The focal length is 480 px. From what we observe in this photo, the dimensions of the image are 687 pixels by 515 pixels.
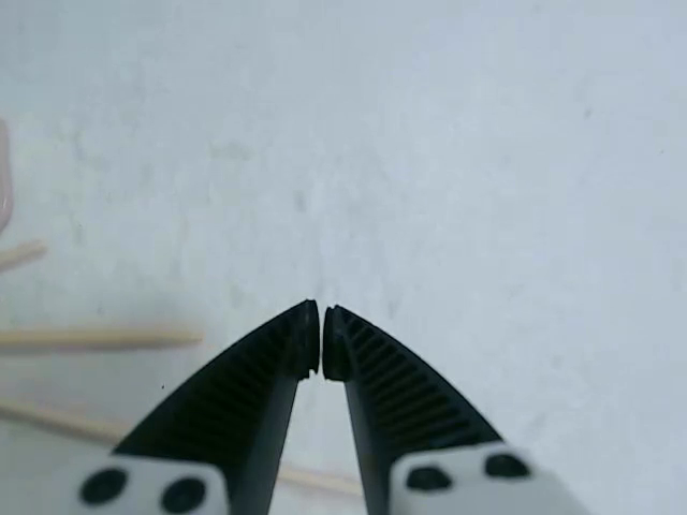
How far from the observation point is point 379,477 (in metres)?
0.083

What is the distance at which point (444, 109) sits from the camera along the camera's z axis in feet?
0.938

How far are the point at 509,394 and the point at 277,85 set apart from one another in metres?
0.205

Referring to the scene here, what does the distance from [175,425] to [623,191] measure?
280mm

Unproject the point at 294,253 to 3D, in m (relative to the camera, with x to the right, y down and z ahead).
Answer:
(-0.029, -0.002, 0.237)

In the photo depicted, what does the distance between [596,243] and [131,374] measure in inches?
9.53

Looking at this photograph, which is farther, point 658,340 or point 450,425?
point 658,340

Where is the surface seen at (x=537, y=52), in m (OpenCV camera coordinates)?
(0.119, -0.133, 0.315)

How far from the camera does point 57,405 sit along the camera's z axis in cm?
19.6

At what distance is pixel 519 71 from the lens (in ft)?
1.004

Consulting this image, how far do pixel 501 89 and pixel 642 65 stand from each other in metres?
0.109

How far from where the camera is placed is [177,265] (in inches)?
8.90

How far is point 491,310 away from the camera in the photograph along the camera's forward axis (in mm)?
242

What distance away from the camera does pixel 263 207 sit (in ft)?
0.802

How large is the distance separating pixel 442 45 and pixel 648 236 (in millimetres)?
167

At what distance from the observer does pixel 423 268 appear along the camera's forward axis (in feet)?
0.803

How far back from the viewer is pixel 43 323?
0.681ft

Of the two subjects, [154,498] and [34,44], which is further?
[34,44]

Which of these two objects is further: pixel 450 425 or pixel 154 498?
pixel 450 425

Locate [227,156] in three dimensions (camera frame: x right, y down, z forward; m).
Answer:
(-0.066, -0.053, 0.253)

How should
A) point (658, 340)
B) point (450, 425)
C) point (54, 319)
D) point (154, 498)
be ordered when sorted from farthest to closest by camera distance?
point (658, 340)
point (54, 319)
point (450, 425)
point (154, 498)

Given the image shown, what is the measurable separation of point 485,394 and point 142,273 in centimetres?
16.8

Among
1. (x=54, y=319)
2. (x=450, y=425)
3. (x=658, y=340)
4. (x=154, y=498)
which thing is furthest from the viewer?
(x=658, y=340)
